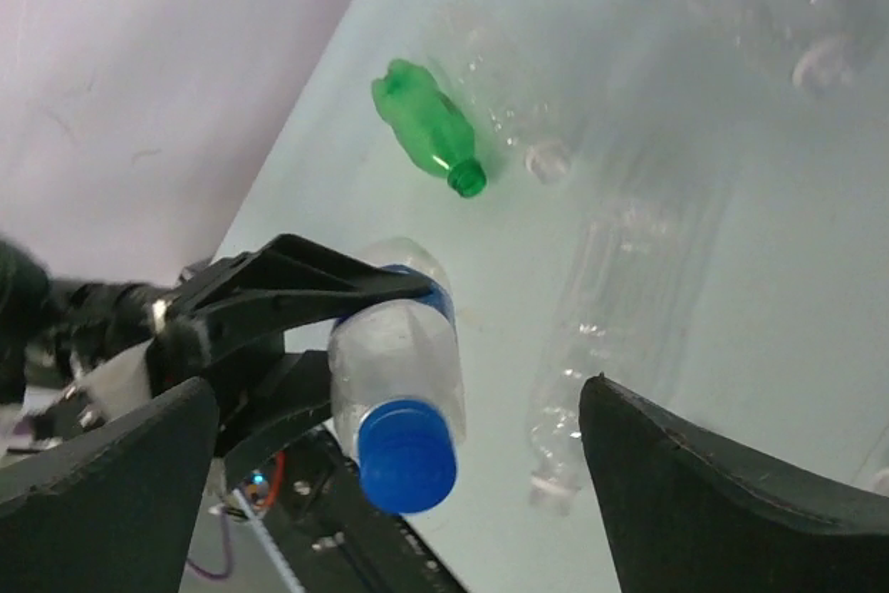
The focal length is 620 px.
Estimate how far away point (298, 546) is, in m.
0.573
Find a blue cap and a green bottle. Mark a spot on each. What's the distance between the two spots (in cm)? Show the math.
Blue cap: at (403, 445), depth ≈ 18.1 cm
Green bottle: at (432, 129), depth ≈ 53.1 cm
Offset in the image plane ≈ 20.1 cm
Depth offset = 53.1 − 18.1 = 35.0 cm
Straight-line distance = √(offset in the image plane² + depth offset²) = √(20.1² + 35.0²) = 40.4 cm
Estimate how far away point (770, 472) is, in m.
0.086
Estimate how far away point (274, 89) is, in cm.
78.4
